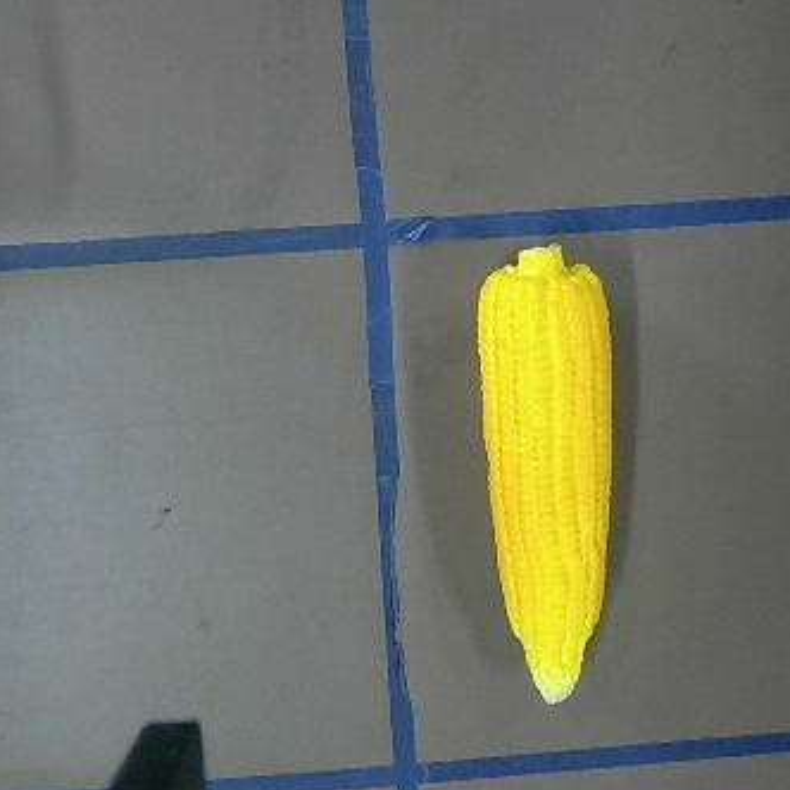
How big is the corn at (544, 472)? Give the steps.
Real size ~ 19.0 cm
Edges: (544, 248), (544, 698)
Apparent size = 698 - 248 = 450 px
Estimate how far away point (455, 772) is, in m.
0.50
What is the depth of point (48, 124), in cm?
43.4
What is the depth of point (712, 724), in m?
0.50
